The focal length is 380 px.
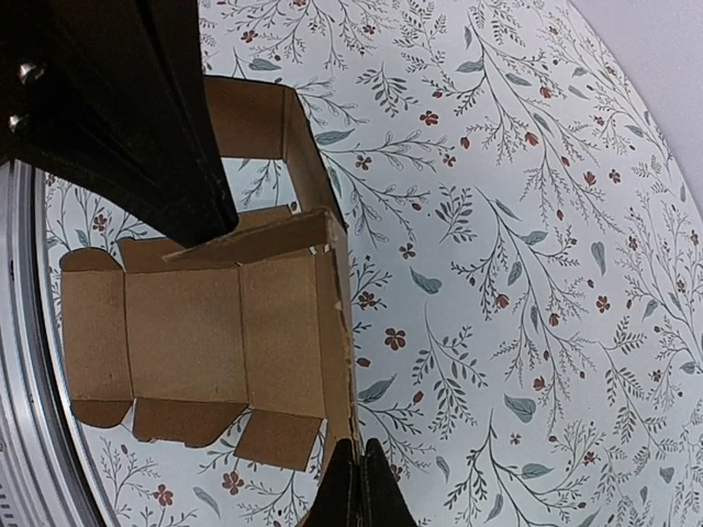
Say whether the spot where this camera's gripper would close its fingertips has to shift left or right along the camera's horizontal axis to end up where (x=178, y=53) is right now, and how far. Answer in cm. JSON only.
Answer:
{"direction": "left", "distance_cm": 3.9}

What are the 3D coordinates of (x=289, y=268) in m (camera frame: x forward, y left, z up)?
(0.254, 0.044, -0.005)

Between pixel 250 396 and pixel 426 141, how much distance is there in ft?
0.83

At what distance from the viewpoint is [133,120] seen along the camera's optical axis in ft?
0.21

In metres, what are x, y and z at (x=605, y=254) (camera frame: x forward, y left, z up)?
(0.304, -0.242, 0.007)

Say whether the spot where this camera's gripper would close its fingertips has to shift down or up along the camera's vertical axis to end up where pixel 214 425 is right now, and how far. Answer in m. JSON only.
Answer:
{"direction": "down", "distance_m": 0.060}

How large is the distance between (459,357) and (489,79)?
277mm

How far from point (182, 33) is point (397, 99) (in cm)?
28.7

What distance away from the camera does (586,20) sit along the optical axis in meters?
0.39

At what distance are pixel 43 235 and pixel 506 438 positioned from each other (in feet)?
1.48

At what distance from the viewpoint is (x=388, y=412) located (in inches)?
10.33

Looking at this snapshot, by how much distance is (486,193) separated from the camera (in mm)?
308

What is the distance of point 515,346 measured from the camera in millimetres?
279

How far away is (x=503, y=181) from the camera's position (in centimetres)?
31.2

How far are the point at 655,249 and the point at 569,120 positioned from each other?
0.17m

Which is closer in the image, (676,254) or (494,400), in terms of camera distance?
(494,400)

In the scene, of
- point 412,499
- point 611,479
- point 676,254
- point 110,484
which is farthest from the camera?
point 676,254

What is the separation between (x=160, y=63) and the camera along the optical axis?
0.209 ft

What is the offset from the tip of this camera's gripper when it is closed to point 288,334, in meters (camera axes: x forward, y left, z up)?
(0.156, 0.045, 0.003)

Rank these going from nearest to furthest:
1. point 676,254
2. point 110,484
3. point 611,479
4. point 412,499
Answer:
point 412,499, point 110,484, point 611,479, point 676,254

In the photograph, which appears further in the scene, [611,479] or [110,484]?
[611,479]

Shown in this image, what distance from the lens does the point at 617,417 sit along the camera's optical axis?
0.881 feet

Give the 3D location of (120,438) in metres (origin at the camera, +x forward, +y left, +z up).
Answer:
(0.240, 0.189, -0.144)

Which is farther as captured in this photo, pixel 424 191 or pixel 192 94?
pixel 424 191

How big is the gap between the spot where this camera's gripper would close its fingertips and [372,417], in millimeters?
180

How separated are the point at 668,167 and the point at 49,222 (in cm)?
68.7

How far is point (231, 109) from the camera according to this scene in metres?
0.15
